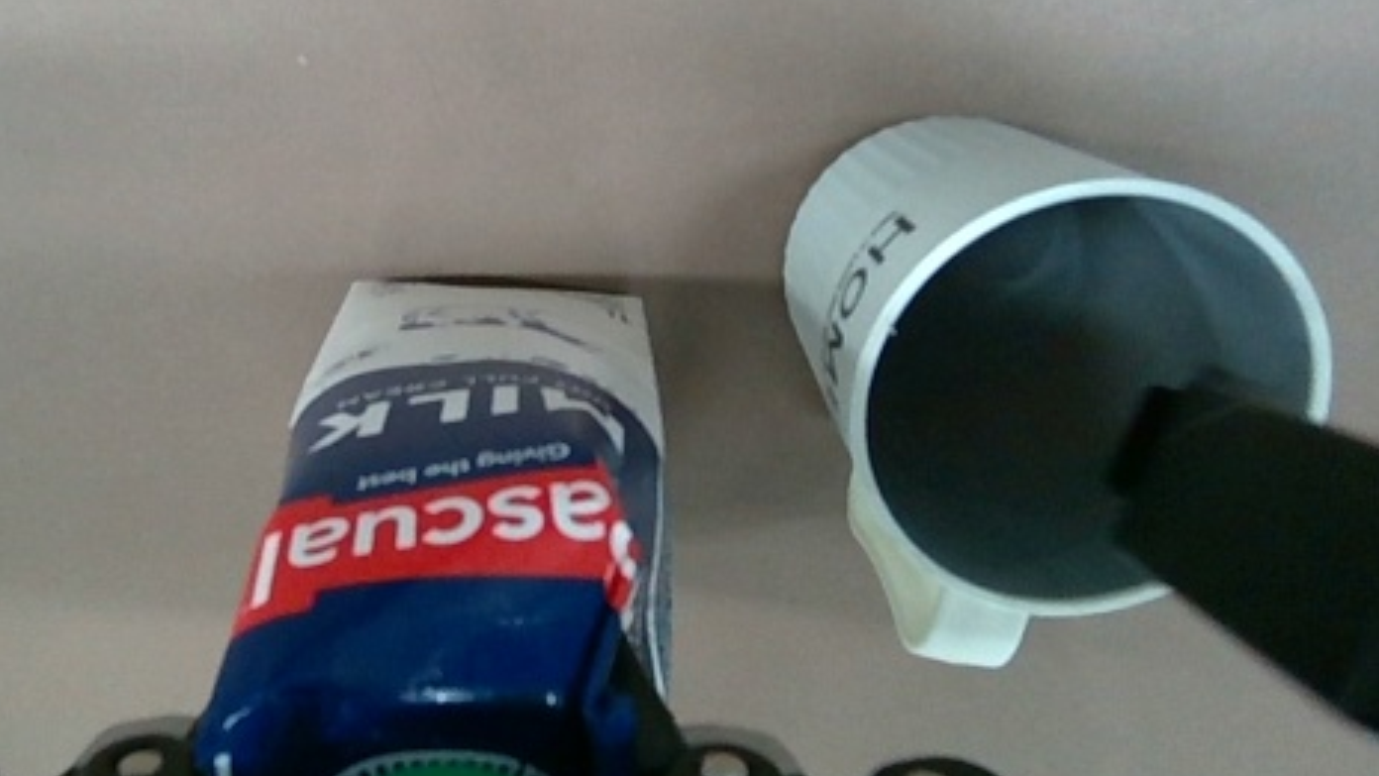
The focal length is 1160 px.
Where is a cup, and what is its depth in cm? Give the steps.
Position in the image: (893, 263)
Edges: (845, 439), (1287, 247)
Span in pixels = sqrt((1287 - 845)^2 + (439 - 247)^2) = 482 px
Physical span: about 7.6 cm
Depth = focal length * physical span / span in pixels = 1160 * 7.6 / 482 = 18.3 cm
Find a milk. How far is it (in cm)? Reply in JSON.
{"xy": [453, 444], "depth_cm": 15.9}
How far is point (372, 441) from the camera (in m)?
0.164
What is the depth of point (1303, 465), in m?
0.168
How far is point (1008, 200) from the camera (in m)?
0.188
